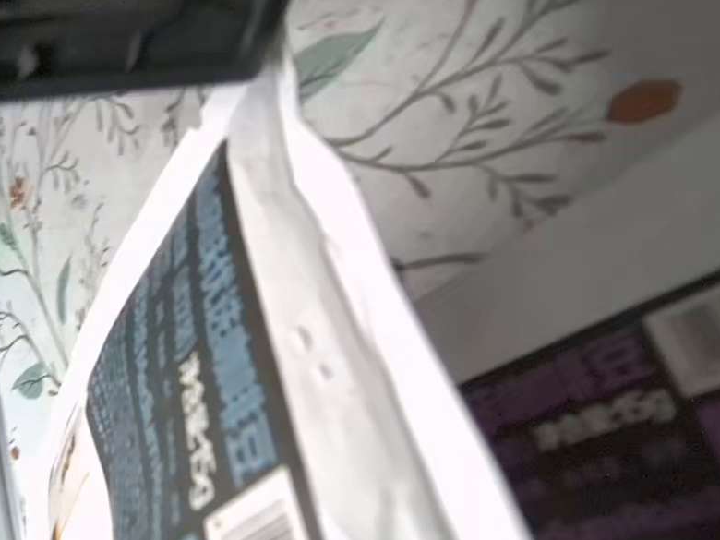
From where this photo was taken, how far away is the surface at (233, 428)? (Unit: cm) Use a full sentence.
The surface at (233, 428) appears at a camera distance of 6.8 centimeters.
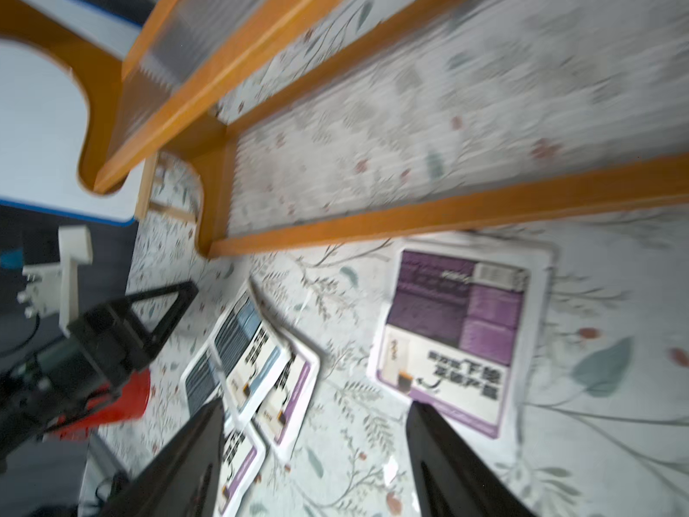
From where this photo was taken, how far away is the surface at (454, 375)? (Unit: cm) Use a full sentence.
The surface at (454, 375) appears at a camera distance of 18.8 centimeters.
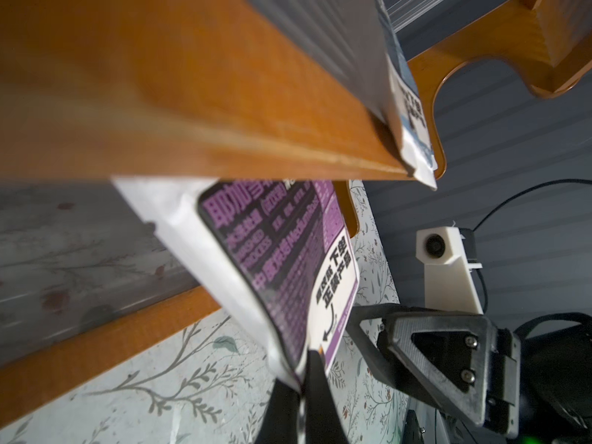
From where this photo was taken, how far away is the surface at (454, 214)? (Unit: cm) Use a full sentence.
The surface at (454, 214) appears at a camera distance of 57.0 centimeters.
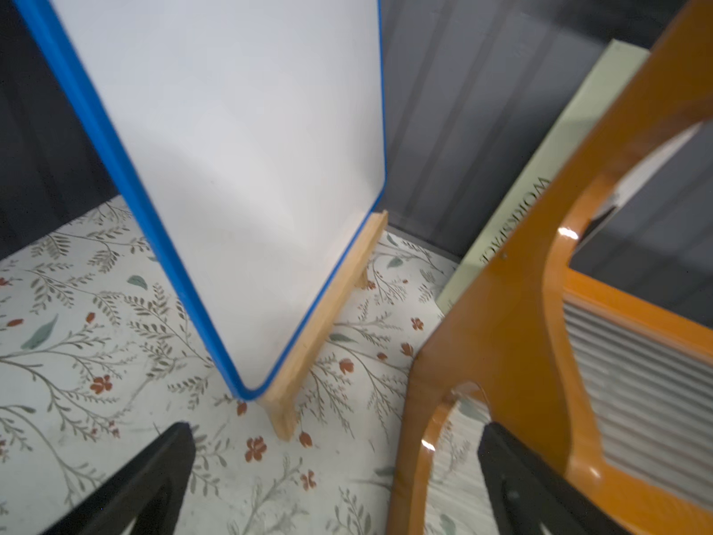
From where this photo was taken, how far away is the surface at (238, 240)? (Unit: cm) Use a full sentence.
The surface at (238, 240) appears at a camera distance of 14.2 centimeters.
